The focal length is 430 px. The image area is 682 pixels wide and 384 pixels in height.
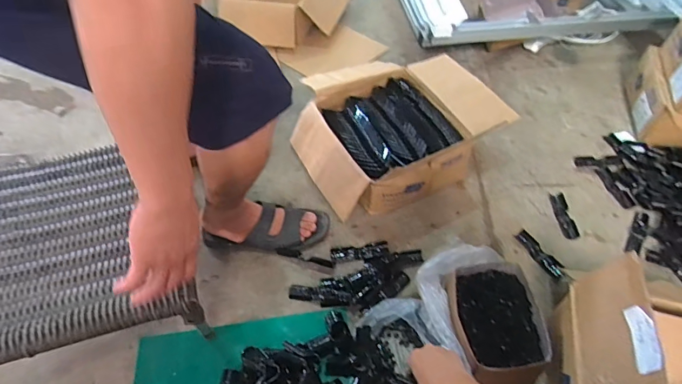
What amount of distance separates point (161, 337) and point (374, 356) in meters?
0.409

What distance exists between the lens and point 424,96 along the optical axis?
1.099 m

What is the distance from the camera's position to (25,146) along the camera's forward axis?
1165 mm

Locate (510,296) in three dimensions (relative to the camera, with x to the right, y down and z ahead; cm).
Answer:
(32.5, 19.9, 82.2)

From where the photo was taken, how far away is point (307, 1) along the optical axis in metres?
1.375

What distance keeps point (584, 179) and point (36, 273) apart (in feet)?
3.858

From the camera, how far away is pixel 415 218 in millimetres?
998

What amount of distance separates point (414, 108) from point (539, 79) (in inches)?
17.14

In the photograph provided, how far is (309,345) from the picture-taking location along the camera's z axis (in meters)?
0.794

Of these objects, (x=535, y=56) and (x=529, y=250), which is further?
(x=535, y=56)

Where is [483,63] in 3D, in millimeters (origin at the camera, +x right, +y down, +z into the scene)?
(466, -419, 1405)

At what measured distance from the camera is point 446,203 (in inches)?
40.36

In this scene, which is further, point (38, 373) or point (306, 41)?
point (306, 41)

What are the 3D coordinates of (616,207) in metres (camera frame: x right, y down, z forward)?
(0.656, 0.038, 1.024)

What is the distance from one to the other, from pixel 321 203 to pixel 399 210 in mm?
187

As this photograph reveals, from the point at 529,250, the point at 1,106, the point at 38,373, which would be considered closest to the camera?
the point at 38,373

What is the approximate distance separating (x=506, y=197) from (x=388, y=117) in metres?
0.348

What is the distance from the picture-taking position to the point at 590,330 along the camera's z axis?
671 millimetres

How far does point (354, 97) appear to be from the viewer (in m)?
1.129

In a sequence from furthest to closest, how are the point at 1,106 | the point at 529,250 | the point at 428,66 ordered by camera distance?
1. the point at 1,106
2. the point at 428,66
3. the point at 529,250

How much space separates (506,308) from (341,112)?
0.593 metres

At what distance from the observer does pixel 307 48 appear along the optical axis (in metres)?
1.402

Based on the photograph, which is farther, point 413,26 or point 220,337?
point 413,26
